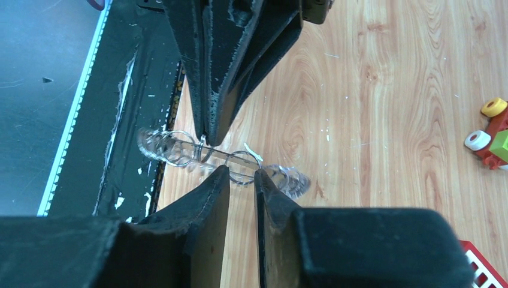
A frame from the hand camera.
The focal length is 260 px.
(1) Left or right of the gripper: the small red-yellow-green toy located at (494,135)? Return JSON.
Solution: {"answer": "right"}
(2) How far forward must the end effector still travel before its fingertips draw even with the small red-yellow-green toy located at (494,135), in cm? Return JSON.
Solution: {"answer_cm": 15.0}
